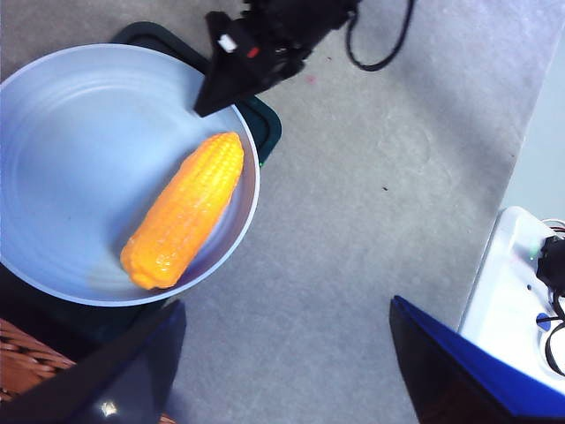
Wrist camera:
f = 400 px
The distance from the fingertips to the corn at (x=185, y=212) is 18.6 cm.
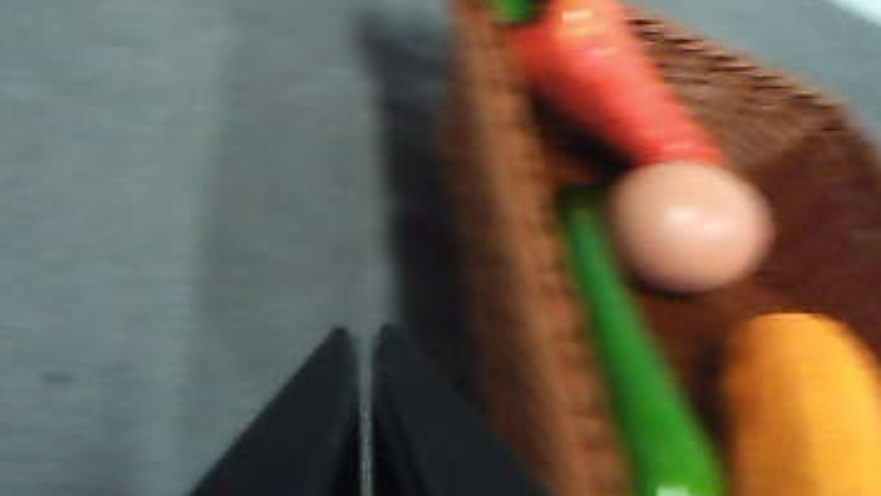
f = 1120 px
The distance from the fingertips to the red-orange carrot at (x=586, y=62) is 27.5 cm.
